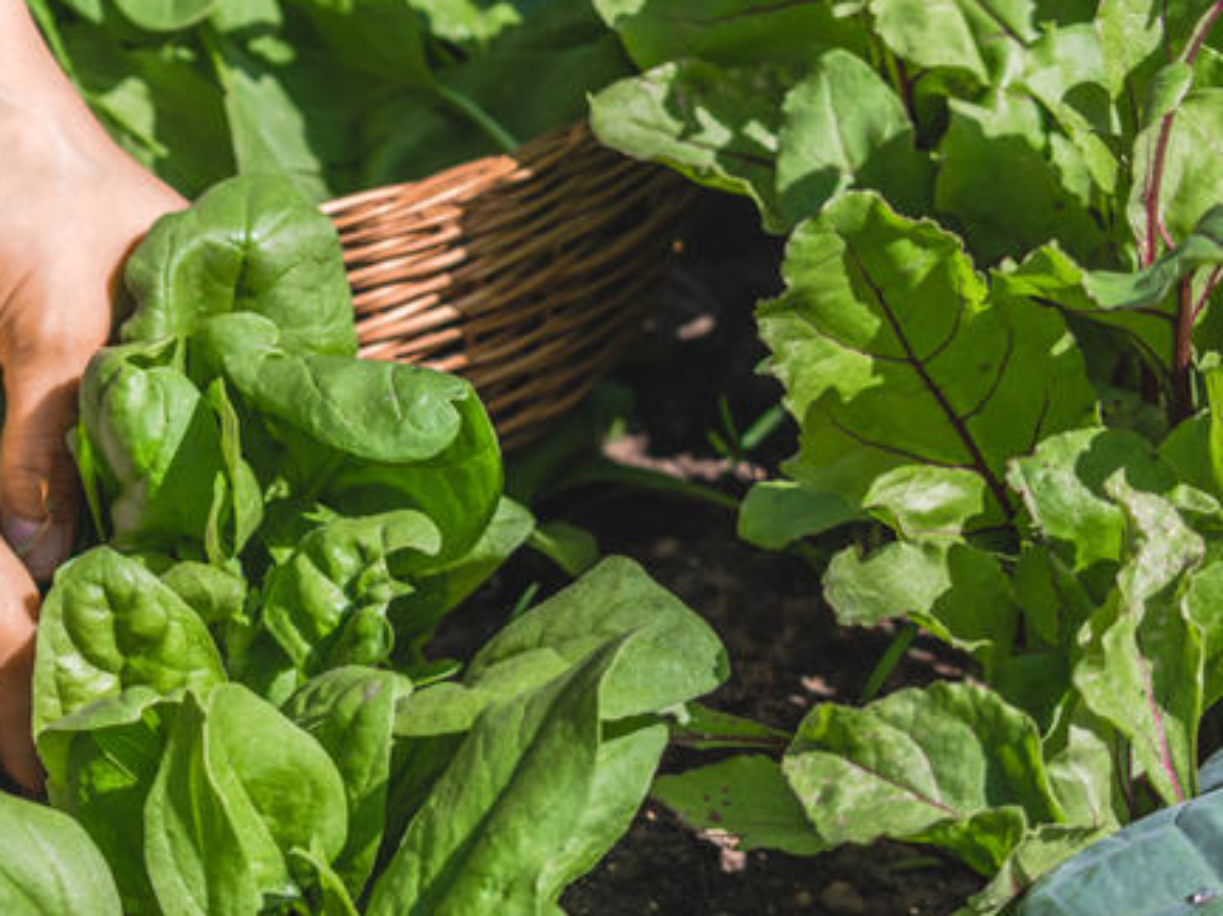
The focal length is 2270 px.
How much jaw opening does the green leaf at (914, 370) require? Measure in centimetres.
about 10.4 centimetres
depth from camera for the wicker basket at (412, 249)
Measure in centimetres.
about 76.5 centimetres
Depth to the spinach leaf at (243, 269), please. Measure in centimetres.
about 68.3 centimetres
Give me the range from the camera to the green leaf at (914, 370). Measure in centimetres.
about 66.4 centimetres
